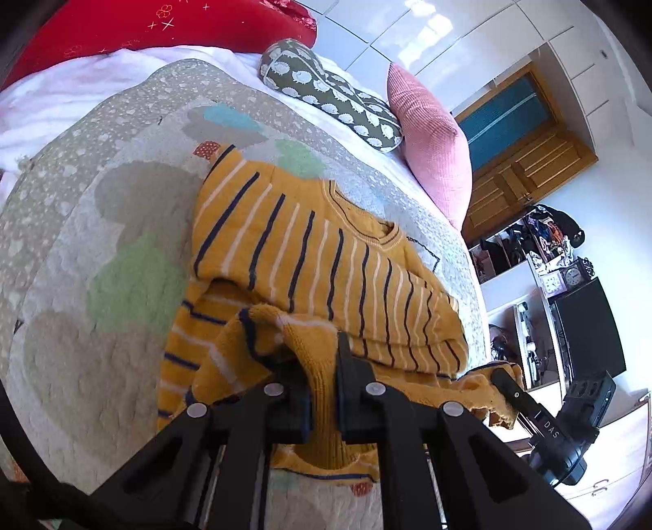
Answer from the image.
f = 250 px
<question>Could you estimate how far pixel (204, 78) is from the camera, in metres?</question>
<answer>Around 0.289 metres.</answer>
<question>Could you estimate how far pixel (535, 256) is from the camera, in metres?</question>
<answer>Around 1.424 metres.</answer>
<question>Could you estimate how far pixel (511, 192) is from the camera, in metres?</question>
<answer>Around 2.164 metres.</answer>
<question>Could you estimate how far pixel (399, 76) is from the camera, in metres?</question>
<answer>Around 0.523 metres.</answer>
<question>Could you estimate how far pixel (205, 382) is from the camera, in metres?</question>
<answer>Around 0.110 metres.</answer>
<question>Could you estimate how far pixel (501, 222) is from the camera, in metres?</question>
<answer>Around 2.162 metres.</answer>
